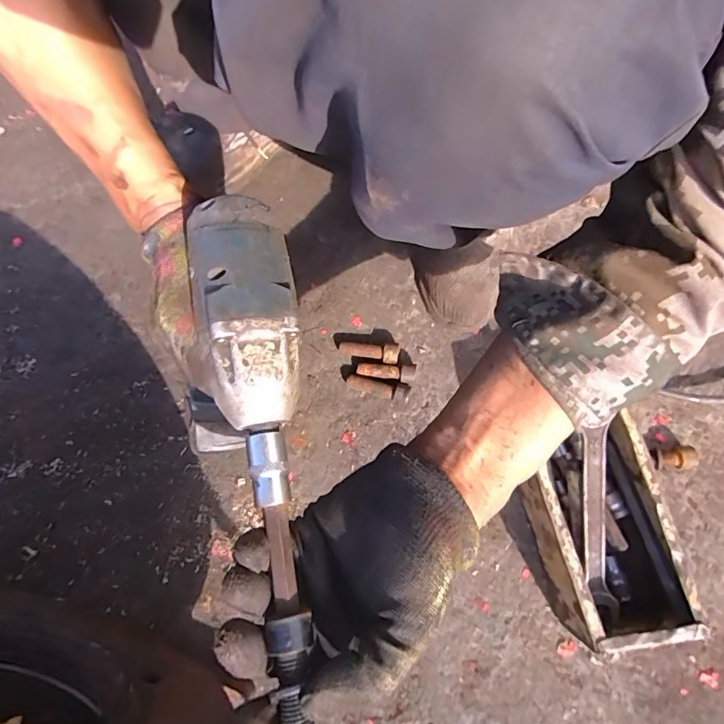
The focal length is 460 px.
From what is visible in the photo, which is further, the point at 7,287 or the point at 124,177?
the point at 7,287

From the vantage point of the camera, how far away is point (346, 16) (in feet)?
0.456

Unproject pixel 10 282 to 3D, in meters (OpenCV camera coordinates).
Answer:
(-0.420, -0.095, 0.547)

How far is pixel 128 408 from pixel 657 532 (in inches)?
21.55

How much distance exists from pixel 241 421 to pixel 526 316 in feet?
0.608

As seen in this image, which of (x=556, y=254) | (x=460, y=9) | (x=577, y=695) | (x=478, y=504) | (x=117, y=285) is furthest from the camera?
(x=117, y=285)

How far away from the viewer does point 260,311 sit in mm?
246

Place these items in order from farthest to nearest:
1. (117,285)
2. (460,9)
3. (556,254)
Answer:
(117,285) → (556,254) → (460,9)

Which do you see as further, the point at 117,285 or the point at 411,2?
the point at 117,285

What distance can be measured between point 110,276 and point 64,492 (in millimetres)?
248

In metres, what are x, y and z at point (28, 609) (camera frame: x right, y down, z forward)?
(-0.298, 0.221, 0.410)

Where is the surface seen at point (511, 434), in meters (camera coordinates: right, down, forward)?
(0.089, 0.043, 0.271)

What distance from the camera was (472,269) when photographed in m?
0.500

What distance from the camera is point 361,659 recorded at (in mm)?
209

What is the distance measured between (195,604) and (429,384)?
0.330 metres

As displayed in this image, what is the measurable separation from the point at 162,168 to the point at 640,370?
0.326 m

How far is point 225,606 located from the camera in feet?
1.493

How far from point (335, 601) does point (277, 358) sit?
0.448 feet

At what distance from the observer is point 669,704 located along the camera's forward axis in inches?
17.00

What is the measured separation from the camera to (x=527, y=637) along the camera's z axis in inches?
17.72

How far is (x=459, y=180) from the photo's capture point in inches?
6.71

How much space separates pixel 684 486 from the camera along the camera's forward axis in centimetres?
48.0

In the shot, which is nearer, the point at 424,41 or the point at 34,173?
the point at 424,41
